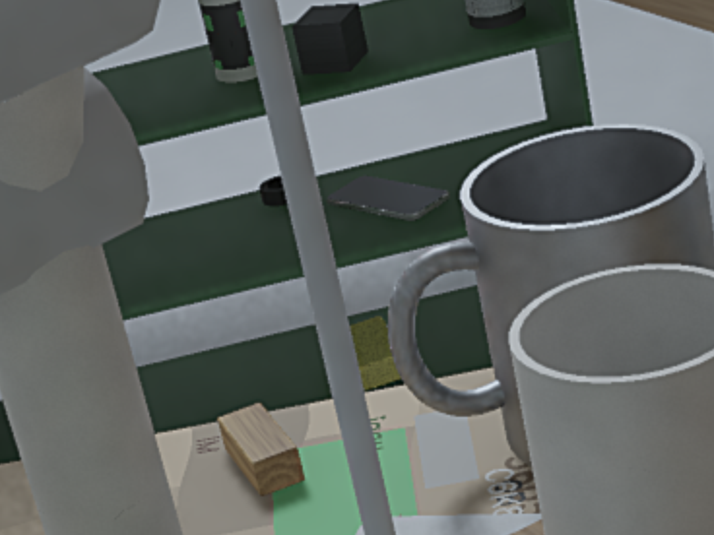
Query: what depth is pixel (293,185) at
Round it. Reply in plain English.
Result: Pixel (293,185) has a depth from the camera of 0.6 m.
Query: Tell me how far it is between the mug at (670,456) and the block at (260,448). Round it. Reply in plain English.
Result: The estimated distance from the block at (260,448) to the mug at (670,456) is 0.2 m.
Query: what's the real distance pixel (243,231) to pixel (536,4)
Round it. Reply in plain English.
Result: In the real scene, pixel (243,231) and pixel (536,4) are separated by 0.4 m, point to point.
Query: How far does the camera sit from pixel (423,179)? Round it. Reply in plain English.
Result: The camera is separated from pixel (423,179) by 2.5 m.
